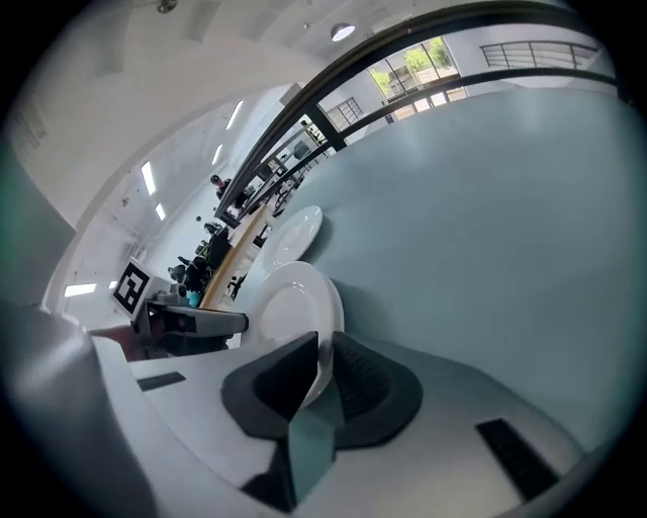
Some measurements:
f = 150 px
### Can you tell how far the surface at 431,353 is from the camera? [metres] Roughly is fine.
0.08 metres

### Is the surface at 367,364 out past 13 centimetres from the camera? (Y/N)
N

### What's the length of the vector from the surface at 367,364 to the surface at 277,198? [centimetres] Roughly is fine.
462 centimetres

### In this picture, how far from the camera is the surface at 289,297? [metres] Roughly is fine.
0.16 metres

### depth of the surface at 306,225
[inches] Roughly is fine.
11 inches

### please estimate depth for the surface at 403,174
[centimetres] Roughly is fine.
19 centimetres

